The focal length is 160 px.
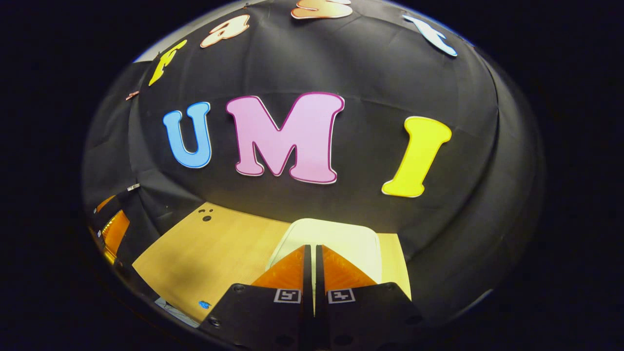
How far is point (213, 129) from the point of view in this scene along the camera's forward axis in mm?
434

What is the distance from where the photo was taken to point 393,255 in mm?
519

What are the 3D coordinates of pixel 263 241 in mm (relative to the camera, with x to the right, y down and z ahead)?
(-208, 295, 605)

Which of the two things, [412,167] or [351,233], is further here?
[412,167]

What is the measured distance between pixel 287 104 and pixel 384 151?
0.30m

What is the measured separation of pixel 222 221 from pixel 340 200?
0.61 meters

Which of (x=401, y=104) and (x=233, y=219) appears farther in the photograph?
(x=233, y=219)

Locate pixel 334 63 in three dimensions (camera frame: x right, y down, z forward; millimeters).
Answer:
(55, -332, 280)

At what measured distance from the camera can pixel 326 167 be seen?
0.45m

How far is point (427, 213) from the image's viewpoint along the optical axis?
0.49m

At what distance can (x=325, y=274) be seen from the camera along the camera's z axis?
3.61 inches

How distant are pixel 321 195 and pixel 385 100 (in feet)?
1.29

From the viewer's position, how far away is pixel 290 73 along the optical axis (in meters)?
0.31

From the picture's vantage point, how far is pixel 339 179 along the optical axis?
0.47 metres

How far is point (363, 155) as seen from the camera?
0.41 metres

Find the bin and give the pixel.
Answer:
[337, 236]

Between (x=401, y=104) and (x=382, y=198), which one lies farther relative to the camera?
(x=382, y=198)

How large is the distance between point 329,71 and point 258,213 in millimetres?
713
